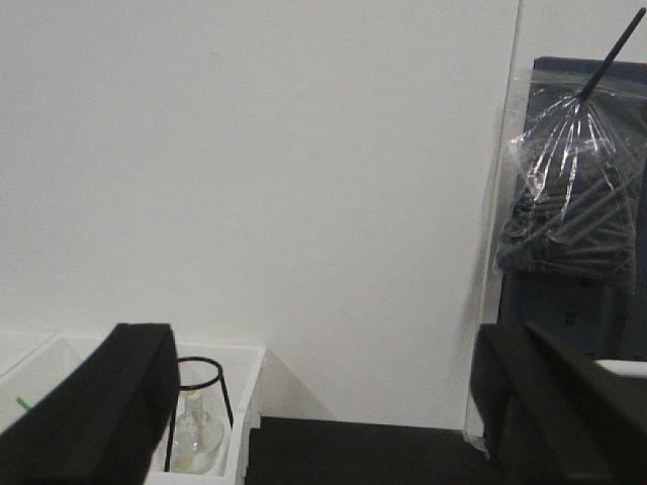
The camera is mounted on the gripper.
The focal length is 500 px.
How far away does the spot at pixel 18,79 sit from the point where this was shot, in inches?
27.1 in
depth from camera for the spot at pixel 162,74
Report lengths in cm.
68.3 cm
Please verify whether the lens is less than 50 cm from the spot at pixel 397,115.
no
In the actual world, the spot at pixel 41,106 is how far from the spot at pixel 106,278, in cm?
25.7 cm
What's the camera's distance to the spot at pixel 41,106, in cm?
69.5 cm
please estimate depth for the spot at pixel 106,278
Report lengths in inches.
29.2 in
